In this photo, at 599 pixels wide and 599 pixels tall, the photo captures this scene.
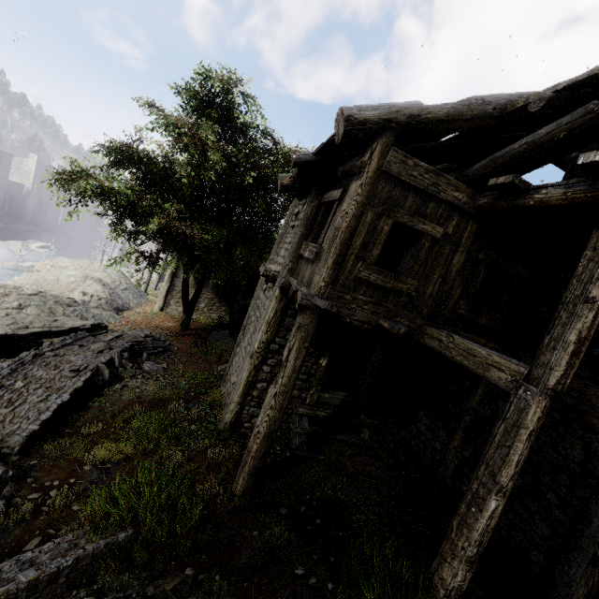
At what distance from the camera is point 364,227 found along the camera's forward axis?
5551mm

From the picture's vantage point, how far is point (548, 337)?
3.95 metres

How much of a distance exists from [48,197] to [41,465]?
249 ft

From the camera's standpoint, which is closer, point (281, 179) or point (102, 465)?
point (102, 465)

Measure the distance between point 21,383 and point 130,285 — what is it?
1809cm

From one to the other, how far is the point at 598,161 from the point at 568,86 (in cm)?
200

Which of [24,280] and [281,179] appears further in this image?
[24,280]

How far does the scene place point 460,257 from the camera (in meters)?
6.02

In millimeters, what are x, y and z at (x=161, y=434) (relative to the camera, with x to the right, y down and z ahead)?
(-3407, 3337, 7391)

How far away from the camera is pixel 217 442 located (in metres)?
7.38

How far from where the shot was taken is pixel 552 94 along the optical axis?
4.72 metres

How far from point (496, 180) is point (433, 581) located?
244 inches

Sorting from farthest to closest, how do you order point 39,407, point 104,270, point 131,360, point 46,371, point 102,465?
point 104,270 > point 131,360 > point 46,371 > point 39,407 > point 102,465

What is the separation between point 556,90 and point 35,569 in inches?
398

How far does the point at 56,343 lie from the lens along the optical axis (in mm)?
10438

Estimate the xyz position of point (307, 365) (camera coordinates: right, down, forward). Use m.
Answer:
(0.22, 1.81, 8.22)

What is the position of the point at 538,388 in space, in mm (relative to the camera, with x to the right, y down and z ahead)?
(3094, 1156, 3875)

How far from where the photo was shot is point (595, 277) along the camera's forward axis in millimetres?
3717

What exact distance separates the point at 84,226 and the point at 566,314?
9290 centimetres

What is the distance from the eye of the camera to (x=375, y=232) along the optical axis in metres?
5.59

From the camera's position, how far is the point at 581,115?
14.2 feet

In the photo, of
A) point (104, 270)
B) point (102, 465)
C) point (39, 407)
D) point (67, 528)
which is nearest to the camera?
point (67, 528)

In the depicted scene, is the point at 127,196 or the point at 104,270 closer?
the point at 127,196
